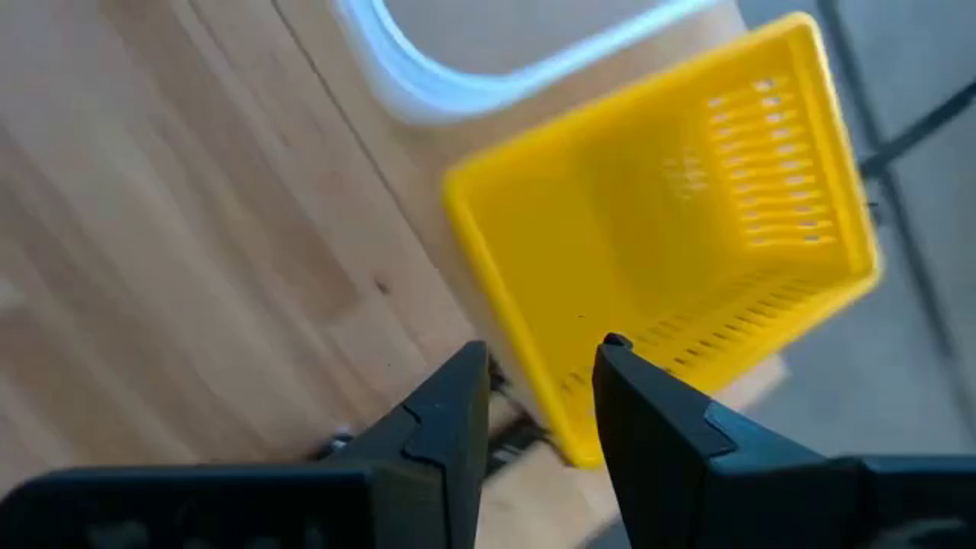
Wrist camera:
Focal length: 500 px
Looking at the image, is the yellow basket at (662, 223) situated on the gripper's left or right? Right
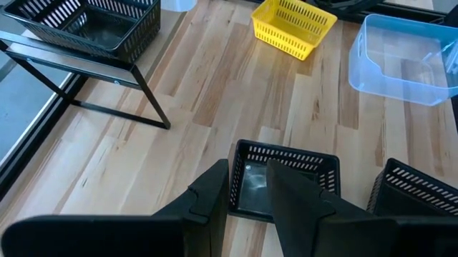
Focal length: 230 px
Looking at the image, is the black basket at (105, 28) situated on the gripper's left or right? Left
